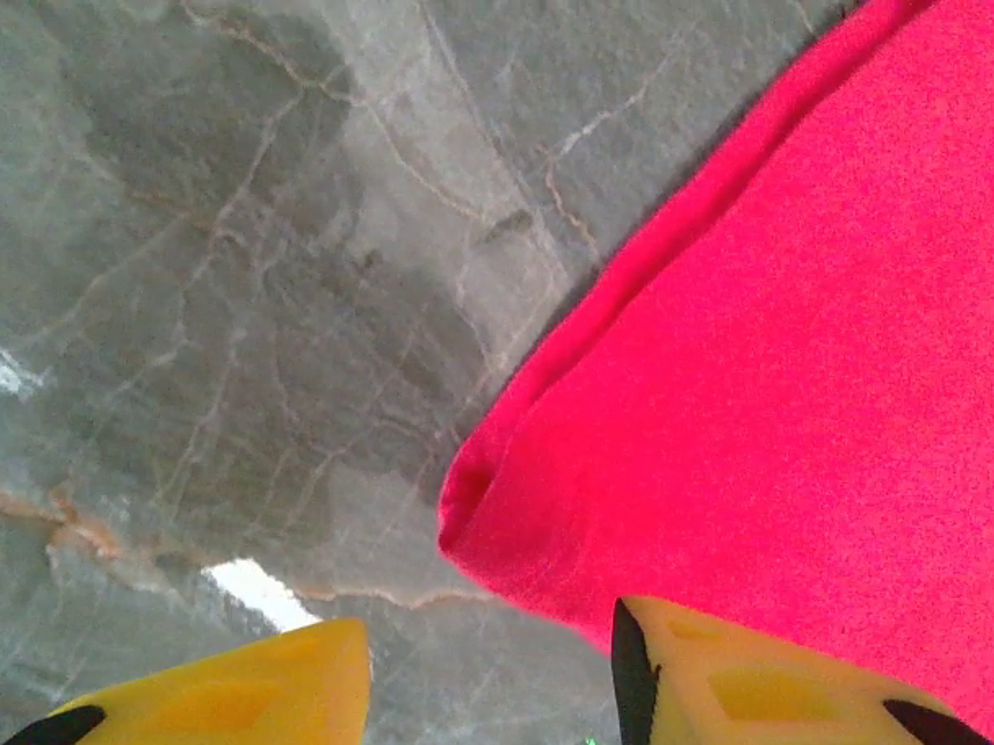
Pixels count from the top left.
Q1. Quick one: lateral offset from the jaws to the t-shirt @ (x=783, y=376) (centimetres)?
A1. 5.7 centimetres to the right.

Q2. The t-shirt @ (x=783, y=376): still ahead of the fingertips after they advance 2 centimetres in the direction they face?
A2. yes

